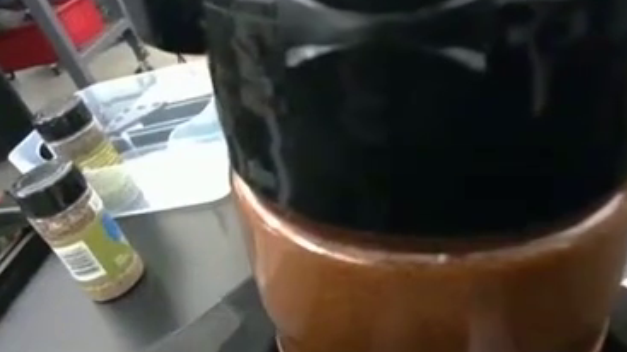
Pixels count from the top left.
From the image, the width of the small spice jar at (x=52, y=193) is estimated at 41 mm.
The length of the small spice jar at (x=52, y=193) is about 110 mm.
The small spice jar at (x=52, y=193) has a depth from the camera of 365 mm.
